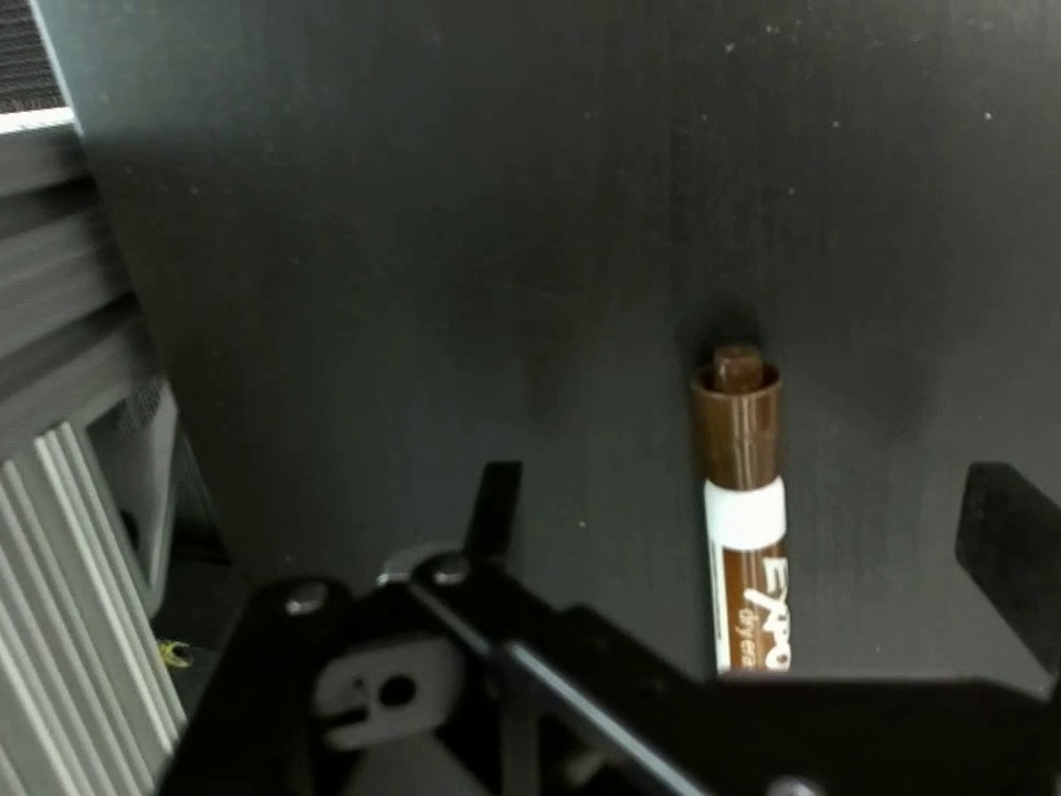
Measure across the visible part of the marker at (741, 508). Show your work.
Actual size ≈ 1.8 cm
Opposite edges: (705, 510), (785, 507)
Size in the image = sqrt((785 - 705)^2 + (510 - 507)^2) = 80 px
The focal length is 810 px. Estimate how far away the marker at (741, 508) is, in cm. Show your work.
Depth = focal length * actual size / size in the image = 810 * 1.8 / 80 = 18.2 cm
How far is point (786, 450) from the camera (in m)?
0.185
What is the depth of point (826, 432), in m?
0.183
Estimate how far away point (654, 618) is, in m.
0.207
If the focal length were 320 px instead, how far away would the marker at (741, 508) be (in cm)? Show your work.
Depth = focal length * actual size / size in the image = 320 * 1.8 / 80 = 7.2 cm
